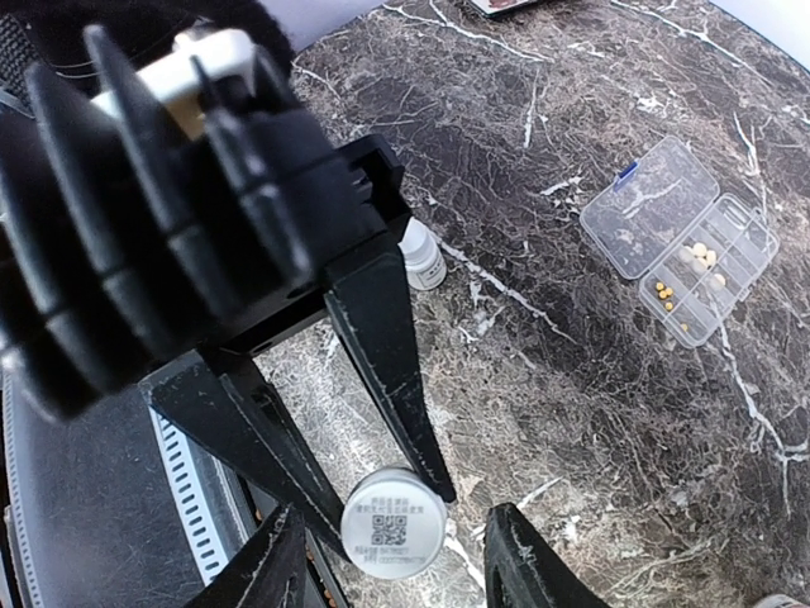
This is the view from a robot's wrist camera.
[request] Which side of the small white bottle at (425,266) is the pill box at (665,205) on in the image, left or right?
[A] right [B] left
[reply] [A] right
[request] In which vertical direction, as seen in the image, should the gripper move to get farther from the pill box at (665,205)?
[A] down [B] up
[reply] [A] down
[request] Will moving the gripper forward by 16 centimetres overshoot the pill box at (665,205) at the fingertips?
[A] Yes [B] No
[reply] [B] No
